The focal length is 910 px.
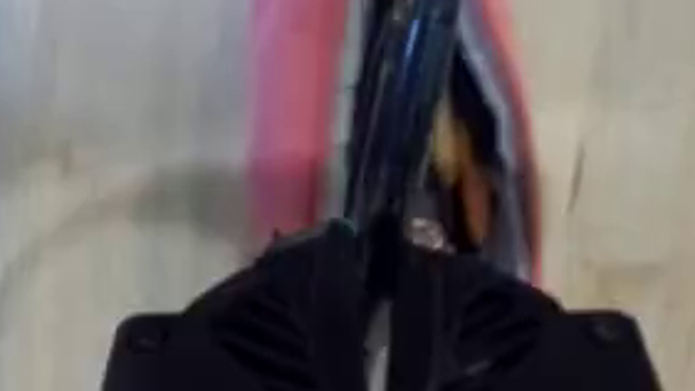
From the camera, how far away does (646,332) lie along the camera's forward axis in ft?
1.289

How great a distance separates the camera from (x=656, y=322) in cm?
39.3

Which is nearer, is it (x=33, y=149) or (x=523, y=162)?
(x=523, y=162)

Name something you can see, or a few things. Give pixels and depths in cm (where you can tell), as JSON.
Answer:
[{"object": "dark pen", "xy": [401, 75]}, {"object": "bag", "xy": [312, 35], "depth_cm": 29.5}]

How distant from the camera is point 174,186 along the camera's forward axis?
373 millimetres

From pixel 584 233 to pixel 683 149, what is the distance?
56mm

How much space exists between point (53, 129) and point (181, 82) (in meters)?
0.055

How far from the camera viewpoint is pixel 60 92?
366 millimetres

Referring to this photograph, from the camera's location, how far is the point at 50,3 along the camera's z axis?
36.3 cm

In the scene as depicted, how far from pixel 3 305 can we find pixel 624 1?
0.939ft

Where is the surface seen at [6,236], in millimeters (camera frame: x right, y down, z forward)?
(-138, 16, 370)

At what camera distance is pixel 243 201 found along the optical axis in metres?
0.375

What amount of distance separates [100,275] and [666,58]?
0.835ft

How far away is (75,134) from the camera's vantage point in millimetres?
368

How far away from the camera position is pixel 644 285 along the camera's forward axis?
0.390m

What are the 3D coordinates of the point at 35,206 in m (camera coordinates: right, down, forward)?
(-0.126, 0.004, 0.370)
